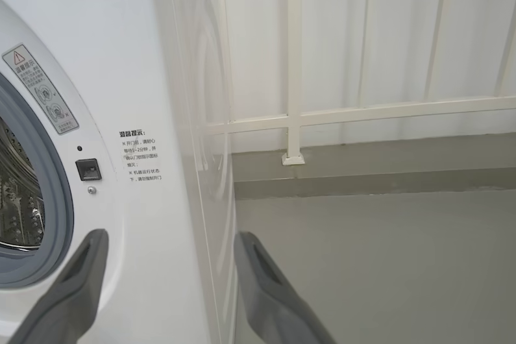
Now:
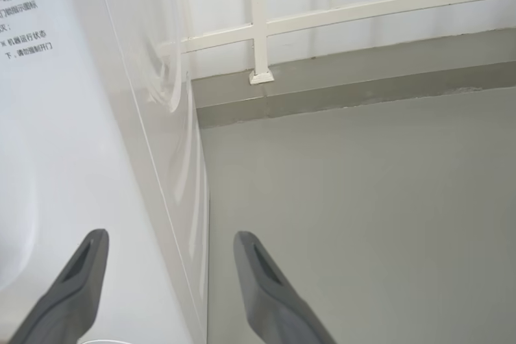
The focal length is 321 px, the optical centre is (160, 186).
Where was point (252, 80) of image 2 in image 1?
[285, 161]
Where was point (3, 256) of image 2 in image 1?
hidden
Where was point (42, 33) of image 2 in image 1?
[157, 170]
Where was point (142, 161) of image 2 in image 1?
[202, 248]
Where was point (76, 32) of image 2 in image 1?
[178, 172]
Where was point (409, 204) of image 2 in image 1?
[427, 295]
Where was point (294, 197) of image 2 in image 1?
[318, 276]
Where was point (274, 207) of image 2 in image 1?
[300, 284]
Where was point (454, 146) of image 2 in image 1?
[474, 243]
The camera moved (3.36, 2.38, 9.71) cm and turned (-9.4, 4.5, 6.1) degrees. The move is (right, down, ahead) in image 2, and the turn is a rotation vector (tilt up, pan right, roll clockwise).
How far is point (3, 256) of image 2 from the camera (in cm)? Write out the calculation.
Same point in image 1: hidden, so can't triangulate
Estimated depth ≈ 32.2 cm
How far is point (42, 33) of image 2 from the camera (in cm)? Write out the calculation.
Same point in image 1: (157, 170)
Lens distortion: small
With the camera's turn undone = (157, 170) rotated by (9.4, -4.5, -6.1) degrees = (127, 118)
Shift in x = 127 − 42 = 85 px
Pixels from centre = 127 − 160 = -33 px
Depth = (focal length × move right − pixels from centre × move ahead) / shift = (321 × 3.36 − (-33) × 9.71) / 85 = (1078.56 − (-320.43)) / 85 = 1398.99 / 85 = 16.5 cm
